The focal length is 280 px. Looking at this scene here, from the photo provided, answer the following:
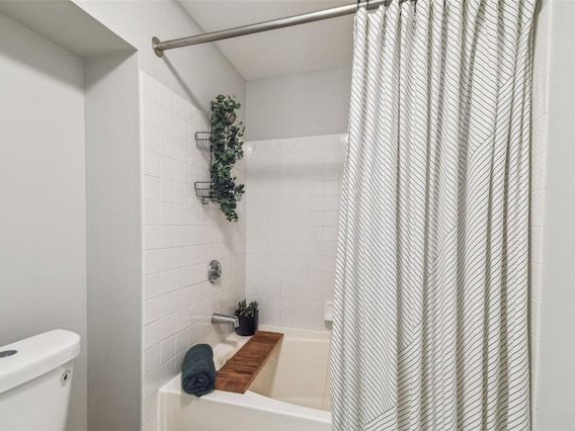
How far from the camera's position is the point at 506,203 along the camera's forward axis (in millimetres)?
835

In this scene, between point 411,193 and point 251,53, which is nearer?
point 411,193

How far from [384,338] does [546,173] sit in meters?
0.65

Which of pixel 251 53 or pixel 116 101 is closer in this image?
pixel 116 101

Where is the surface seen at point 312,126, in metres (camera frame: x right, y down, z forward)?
(0.18, -0.63, 2.01)

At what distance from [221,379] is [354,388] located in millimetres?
709

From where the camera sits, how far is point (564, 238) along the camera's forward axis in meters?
0.66

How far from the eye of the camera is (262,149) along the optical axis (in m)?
2.12

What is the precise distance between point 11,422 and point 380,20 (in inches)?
62.9

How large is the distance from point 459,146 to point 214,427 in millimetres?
1478

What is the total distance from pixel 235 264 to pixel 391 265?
51.5 inches

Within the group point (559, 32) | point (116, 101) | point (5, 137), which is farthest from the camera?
point (116, 101)

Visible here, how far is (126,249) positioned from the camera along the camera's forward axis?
1182 mm

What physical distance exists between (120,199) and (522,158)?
4.71 ft

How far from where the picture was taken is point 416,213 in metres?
0.87

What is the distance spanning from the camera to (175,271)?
136 centimetres

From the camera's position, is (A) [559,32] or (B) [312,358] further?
(B) [312,358]

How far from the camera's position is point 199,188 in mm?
1549

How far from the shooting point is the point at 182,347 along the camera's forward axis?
55.8 inches

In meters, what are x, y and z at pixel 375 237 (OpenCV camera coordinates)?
(0.29, 0.07, 0.95)

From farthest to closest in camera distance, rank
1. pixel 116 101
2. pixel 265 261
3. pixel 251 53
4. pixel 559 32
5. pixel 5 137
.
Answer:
pixel 265 261 > pixel 251 53 > pixel 116 101 > pixel 5 137 > pixel 559 32

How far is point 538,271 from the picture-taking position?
30.1 inches

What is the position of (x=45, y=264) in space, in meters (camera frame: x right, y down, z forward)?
(-0.93, 0.19, 1.07)
